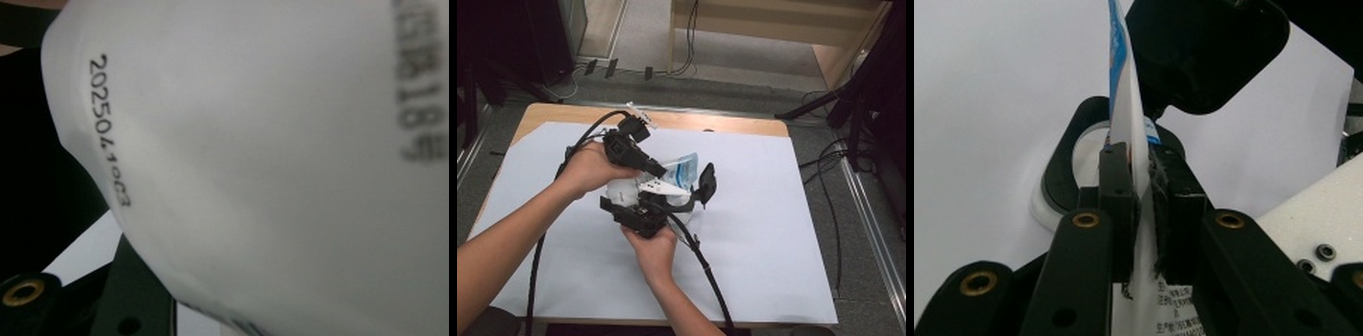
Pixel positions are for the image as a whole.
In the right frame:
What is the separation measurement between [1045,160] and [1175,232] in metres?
0.186

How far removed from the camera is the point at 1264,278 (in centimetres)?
5.9

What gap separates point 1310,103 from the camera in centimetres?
40.0

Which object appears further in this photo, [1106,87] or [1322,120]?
[1322,120]

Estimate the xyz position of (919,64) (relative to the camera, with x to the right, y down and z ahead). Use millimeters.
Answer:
(-168, -80, 228)

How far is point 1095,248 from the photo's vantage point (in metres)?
0.065

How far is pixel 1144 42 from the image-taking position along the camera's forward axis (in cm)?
17.1

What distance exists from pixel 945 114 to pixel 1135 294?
0.212 metres

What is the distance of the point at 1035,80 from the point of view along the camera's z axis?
0.264m

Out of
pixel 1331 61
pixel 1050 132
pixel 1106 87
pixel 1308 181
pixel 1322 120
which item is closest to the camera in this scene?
pixel 1050 132

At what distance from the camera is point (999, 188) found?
0.748ft

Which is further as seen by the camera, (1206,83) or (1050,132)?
(1050,132)

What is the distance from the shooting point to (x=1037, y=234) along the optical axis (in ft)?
0.758

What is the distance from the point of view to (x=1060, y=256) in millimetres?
62

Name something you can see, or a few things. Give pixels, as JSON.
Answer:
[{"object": "white-and-blue pouch", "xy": [1128, 128]}]

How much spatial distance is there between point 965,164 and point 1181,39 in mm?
171

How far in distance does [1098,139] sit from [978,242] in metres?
0.112

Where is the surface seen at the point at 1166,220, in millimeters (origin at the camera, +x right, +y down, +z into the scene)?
(7, 13, 84)
